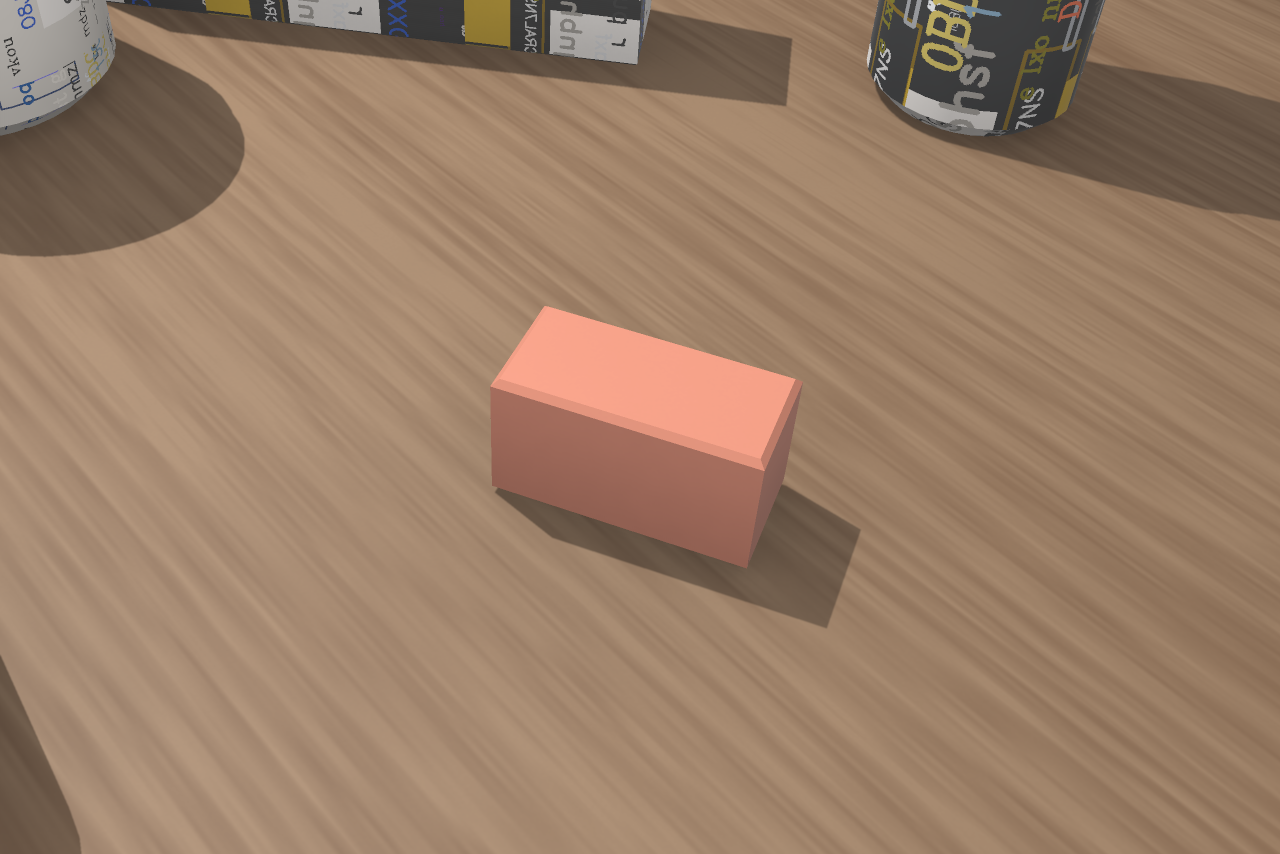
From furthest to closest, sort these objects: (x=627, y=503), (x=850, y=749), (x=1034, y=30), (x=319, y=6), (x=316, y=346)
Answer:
(x=319, y=6)
(x=1034, y=30)
(x=316, y=346)
(x=627, y=503)
(x=850, y=749)

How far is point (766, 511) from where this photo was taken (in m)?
0.28

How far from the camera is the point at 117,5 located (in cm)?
42.2

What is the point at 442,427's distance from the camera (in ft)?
1.00

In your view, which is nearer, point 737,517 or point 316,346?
point 737,517

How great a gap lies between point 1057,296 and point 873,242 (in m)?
0.05

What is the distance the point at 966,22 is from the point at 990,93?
22 millimetres

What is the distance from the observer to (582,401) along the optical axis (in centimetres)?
26.7

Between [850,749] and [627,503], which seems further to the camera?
[627,503]

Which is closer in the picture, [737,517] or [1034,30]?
[737,517]

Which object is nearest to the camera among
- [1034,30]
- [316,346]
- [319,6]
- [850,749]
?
[850,749]

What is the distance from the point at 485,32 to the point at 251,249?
11.4 cm

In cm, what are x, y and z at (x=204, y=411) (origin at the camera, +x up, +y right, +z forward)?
(0.3, -9.5, 30.3)

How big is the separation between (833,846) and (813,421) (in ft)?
0.34

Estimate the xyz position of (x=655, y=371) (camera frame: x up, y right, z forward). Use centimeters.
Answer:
(1.1, 0.3, 27.5)

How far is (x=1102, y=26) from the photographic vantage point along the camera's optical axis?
452mm

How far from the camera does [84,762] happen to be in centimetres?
24.1

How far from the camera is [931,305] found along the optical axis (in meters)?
0.34

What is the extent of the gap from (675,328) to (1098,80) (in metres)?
0.18

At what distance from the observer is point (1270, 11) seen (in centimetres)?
46.7

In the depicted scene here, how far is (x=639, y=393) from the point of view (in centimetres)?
27.0

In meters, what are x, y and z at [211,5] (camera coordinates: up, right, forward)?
(0.127, -0.129, 0.419)

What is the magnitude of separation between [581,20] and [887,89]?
91 mm
